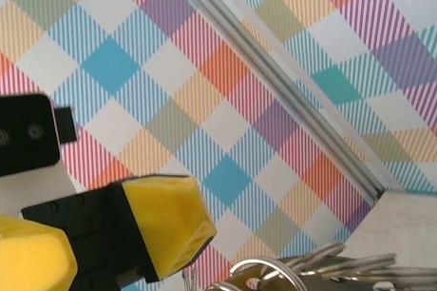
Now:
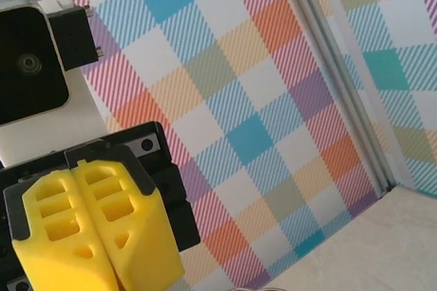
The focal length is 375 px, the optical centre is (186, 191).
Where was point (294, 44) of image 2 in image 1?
[245, 82]
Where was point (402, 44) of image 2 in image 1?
[340, 59]
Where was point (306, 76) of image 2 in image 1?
[265, 109]
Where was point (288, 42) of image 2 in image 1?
[239, 82]
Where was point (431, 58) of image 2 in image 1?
[370, 65]
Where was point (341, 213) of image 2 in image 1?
[339, 231]
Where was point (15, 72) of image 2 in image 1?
moved
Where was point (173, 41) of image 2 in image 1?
[130, 107]
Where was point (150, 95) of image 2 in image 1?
[119, 162]
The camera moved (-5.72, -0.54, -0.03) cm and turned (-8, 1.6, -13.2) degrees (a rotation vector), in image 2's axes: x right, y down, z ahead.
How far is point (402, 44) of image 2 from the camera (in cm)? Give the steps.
Same point in image 1: (340, 59)
Lens distortion: small
With the camera's turn undone = (340, 59) rotated by (8, -1.6, 13.2) degrees = (369, 40)
Parallax in x = 369 - 402 = -33 px
Pixels from centre = 369 - 186 = 183 px
Depth = (focal length × move right - pixels from centre × move ahead) / parallax = (375 × (-5.72) - 183 × (-0.03)) / (-33) = (-2145 - (-5.49)) / (-33) = -2139.51 / (-33) = 64.8 cm
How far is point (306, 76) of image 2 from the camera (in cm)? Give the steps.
Same point in image 1: (265, 109)
Lens distortion: small
With the camera's turn undone = (265, 109) rotated by (8, -1.6, 13.2) degrees = (280, 73)
Parallax in x = 280 - 306 = -26 px
Pixels from centre = 280 - 186 = 94 px
Depth = (focal length × move right - pixels from centre × move ahead) / parallax = (375 × (-5.72) - 94 × (-0.03)) / (-26) = (-2145 - (-2.82)) / (-26) = -2142.18 / (-26) = 82.4 cm
